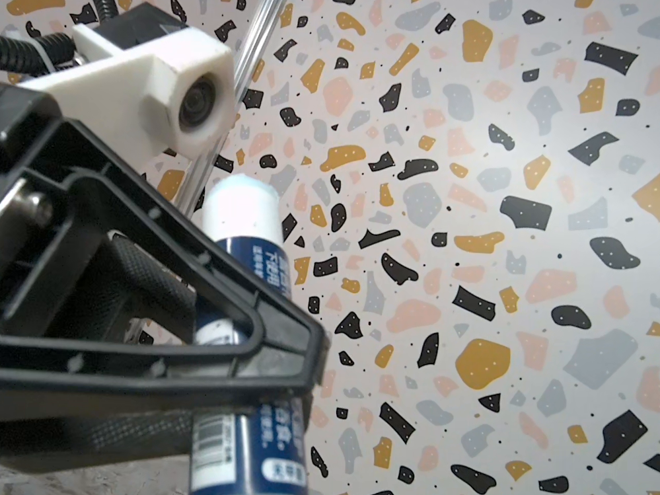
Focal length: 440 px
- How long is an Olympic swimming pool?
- 50 metres
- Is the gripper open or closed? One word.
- Closed
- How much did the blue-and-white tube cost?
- Can't tell from the photo.
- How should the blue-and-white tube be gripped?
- Hold it firmly around its body without squeezing too hard.
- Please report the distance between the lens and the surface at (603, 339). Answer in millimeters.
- 574 mm
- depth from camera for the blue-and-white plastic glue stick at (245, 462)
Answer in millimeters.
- 82 mm
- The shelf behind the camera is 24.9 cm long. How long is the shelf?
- 24.9 cm
